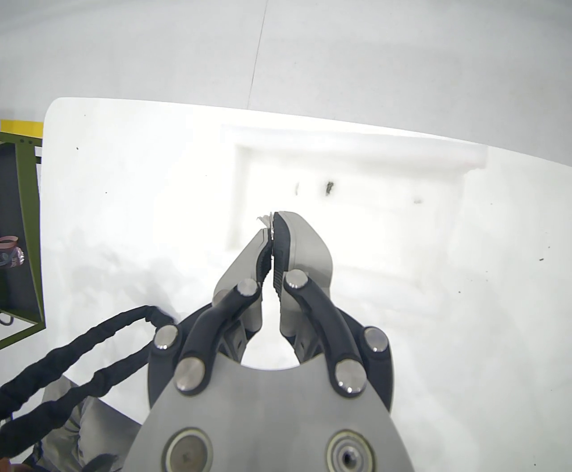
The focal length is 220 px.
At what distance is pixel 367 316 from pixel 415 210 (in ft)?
0.45

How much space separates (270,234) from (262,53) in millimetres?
975

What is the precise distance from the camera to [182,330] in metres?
0.08

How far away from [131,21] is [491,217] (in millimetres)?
1546

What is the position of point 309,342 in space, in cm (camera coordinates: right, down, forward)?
(1.1, 4.1, 7.8)

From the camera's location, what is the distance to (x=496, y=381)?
0.23 metres

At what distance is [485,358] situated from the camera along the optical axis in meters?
0.23

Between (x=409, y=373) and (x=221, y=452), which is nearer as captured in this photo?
(x=221, y=452)

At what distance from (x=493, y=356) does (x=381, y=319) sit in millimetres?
139

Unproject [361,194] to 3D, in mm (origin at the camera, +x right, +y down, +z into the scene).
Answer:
(88, -39, 227)

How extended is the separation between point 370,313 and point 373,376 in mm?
222

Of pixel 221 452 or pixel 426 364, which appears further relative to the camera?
pixel 426 364

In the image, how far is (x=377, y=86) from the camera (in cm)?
72.8

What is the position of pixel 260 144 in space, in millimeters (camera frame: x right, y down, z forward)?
(-20, -90, 220)

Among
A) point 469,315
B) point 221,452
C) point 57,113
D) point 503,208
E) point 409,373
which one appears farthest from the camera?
point 57,113

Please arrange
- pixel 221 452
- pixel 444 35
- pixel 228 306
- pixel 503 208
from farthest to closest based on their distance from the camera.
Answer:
1. pixel 444 35
2. pixel 503 208
3. pixel 228 306
4. pixel 221 452

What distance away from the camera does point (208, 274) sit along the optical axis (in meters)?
0.31

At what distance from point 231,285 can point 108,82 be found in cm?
142.2

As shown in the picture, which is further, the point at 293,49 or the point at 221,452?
the point at 293,49

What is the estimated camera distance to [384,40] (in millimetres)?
705

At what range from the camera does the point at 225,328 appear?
2.89 inches

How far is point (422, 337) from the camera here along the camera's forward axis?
0.805 feet

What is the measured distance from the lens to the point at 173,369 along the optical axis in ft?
0.20
